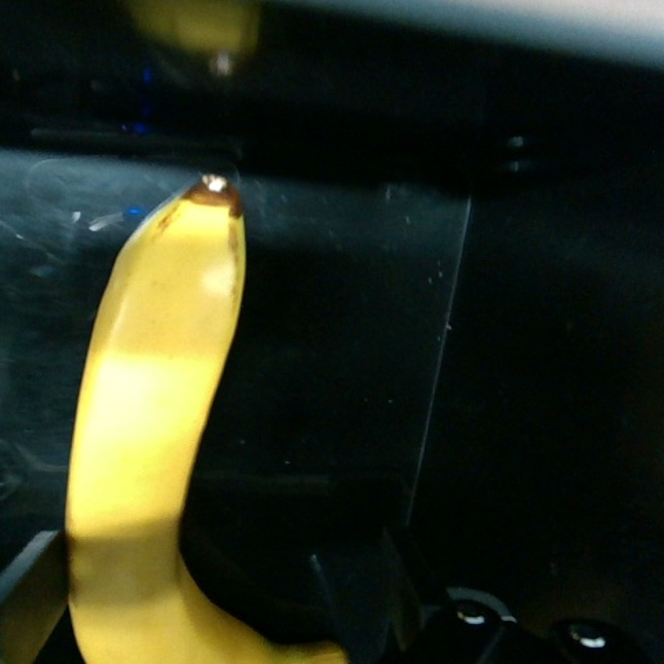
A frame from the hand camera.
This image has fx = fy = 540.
**For a student exercise: find the displacement, in the gripper frame, from the fingertips to the long curved yellow banana near (x=172, y=298).
A. left by 0.5 inches; down by 2.9 inches; back by 0.8 inches B. left by 0.5 inches; up by 2.9 inches; back by 0.8 inches**
B.

